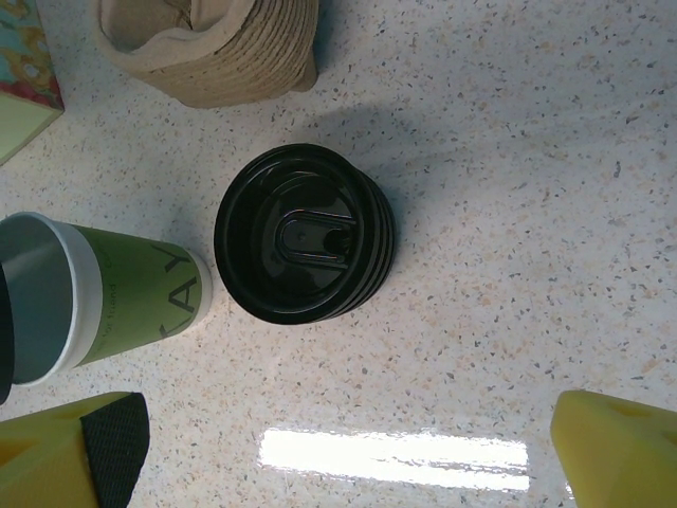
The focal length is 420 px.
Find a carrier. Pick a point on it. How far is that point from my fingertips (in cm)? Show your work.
Where the fingertips would meet: pixel (346, 412), depth ≈ 9.3 cm
Carrier: pixel (212, 48), depth ≈ 17.9 cm
Ahead = object depth − fingertip depth = 17.9 − 9.3 = 8.6 cm
Right of the fingertips ≈ -5.7 cm
Down from the fingertips ≈ -12.6 cm
Distance = √(ahead² + right² + down²) = √(8.6² + (-5.7)² + (-12.6)²) = 16.3 cm
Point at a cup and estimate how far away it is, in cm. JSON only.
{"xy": [116, 308], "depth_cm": 21.3}
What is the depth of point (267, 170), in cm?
21.5
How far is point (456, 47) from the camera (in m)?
0.230
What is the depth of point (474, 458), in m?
0.220
